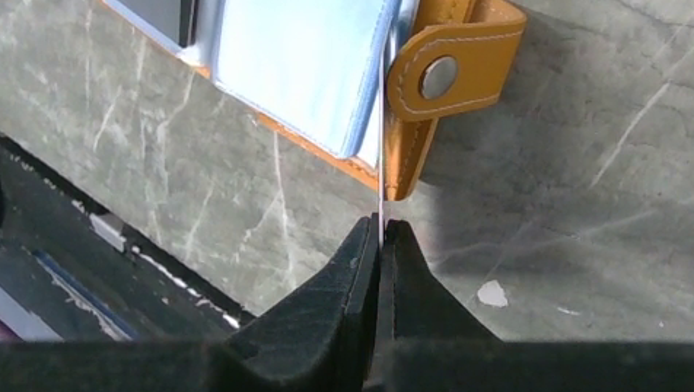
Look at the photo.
Seen from the camera, point (615, 93) lies at a depth of 0.14 meters.
In the depth comparison of point (280, 134) and point (273, 77), the closer one is point (273, 77).
The depth of point (560, 226) is 0.16 meters.
The 3D distance between point (615, 93) and point (273, 77) comes to 0.10 meters.
The depth gap between point (604, 16) and the farther point (529, 268) is 0.04 meters.
Relative to the camera, point (238, 325) sits at a depth of 0.29 meters.
The distance from point (529, 268) to point (604, 16) is 0.07 meters.
The segment joining point (280, 134) and point (238, 325) has a length of 0.10 meters.
